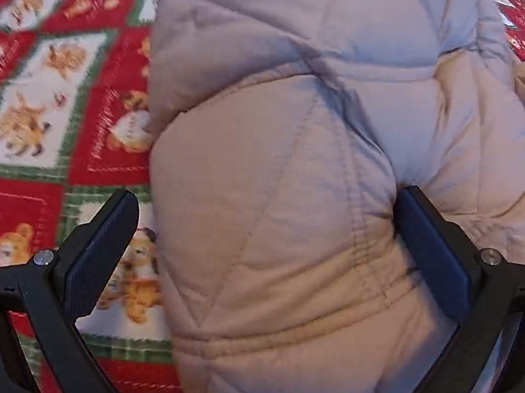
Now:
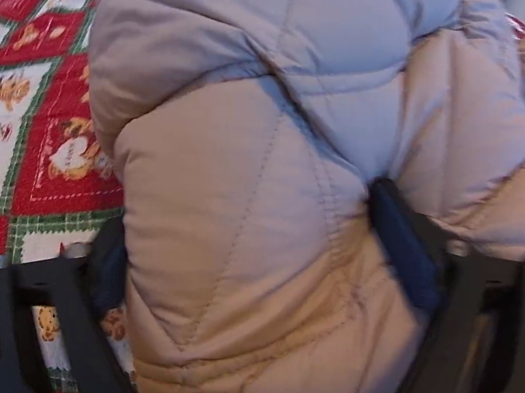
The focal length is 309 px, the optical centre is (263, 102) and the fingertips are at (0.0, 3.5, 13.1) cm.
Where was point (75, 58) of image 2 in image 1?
[132, 30]
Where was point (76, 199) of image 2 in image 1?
[138, 172]
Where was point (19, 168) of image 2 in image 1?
[76, 138]
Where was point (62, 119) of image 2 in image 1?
[121, 91]
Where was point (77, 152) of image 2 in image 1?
[138, 125]
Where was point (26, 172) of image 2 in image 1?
[83, 142]
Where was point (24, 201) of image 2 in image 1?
[82, 171]
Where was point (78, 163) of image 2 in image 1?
[140, 136]
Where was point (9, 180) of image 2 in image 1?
[65, 149]
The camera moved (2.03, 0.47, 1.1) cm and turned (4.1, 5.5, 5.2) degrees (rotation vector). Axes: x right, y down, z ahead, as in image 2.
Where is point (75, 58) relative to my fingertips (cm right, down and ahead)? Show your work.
Same point in image 1: (132, 30)
Lens distortion: too large to triangulate
Estimated depth ≈ 23.3 cm
Right of the camera ≈ -16.6 cm
Down from the camera ≈ -3.9 cm
Offset = (right, down, depth) − fingertips = (-16.6, -3.9, 23.3) − (0.0, 3.5, 13.1) = (-16.6, -7.4, 10.2) cm
Between the fingers? no
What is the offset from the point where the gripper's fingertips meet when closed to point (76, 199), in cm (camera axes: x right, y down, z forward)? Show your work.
Same point in image 1: (138, 172)
Lens distortion: too large to triangulate
Estimated depth ≈ 13.9 cm
Right of the camera ≈ -10.1 cm
Down from the camera ≈ 5.3 cm
Offset = (right, down, depth) − fingertips = (-10.1, 5.3, 13.9) − (0.0, 3.5, 13.1) = (-10.1, 1.8, 0.8) cm
Between the fingers? no
